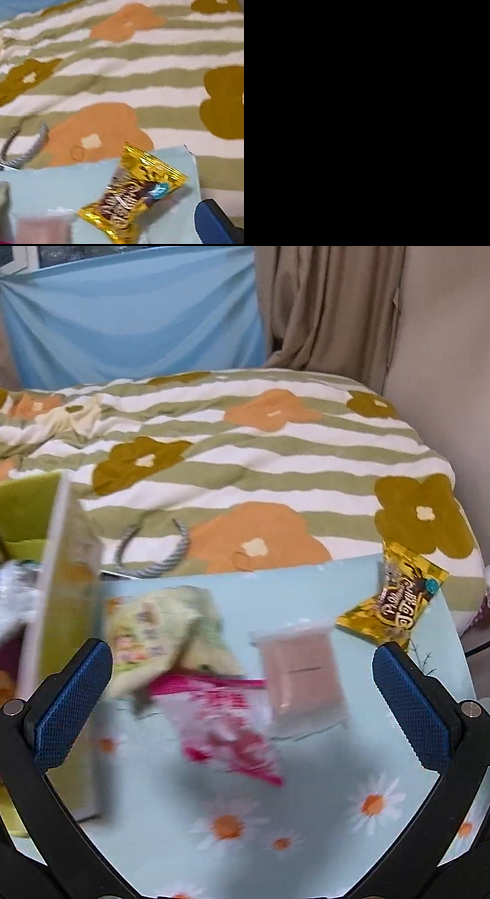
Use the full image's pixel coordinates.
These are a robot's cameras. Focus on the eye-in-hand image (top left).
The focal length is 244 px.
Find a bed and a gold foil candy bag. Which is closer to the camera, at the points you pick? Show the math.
Bed: pixel (130, 84), depth: about 67.8 cm
Gold foil candy bag: pixel (132, 199), depth: about 26.1 cm
Depths: 26.1 < 67.8
Closer: gold foil candy bag
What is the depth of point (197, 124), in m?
0.538
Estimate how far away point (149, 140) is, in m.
0.552
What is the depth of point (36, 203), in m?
0.342
